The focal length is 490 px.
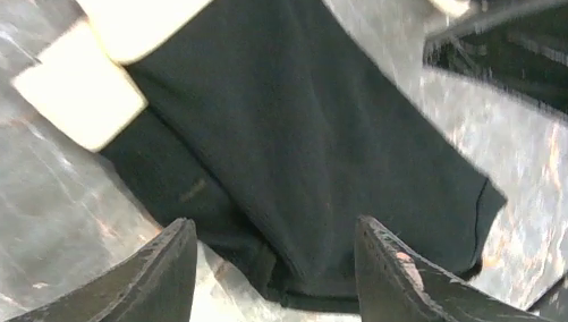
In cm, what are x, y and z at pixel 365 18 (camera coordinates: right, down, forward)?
(4.8, -8.3, 28.8)

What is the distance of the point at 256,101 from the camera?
0.226 metres

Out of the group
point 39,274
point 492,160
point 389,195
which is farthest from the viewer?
point 492,160

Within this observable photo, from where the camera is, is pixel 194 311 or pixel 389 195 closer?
pixel 194 311

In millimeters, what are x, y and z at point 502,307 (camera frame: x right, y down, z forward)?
(37, 25, 82)

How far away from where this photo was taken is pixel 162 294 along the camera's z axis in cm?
10.3

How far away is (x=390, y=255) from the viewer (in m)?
0.108

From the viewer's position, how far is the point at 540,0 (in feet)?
0.527

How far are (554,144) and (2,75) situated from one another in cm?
35.9

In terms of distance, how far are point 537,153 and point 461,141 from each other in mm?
81

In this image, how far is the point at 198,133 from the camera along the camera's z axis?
203 mm

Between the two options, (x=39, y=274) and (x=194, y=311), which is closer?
(x=39, y=274)

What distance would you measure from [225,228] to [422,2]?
20.6cm

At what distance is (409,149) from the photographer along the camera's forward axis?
27.1 centimetres

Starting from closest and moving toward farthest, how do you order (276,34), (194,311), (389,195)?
1. (194,311)
2. (276,34)
3. (389,195)

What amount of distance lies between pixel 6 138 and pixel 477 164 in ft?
0.871

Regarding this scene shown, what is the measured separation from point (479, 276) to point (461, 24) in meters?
0.173

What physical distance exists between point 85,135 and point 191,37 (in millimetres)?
62

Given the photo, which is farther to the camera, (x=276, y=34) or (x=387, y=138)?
(x=387, y=138)

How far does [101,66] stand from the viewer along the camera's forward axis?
19.5 centimetres

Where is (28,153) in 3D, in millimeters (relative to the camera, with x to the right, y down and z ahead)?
(-96, -3, 183)

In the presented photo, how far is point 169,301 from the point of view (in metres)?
0.109

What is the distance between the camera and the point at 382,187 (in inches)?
10.02
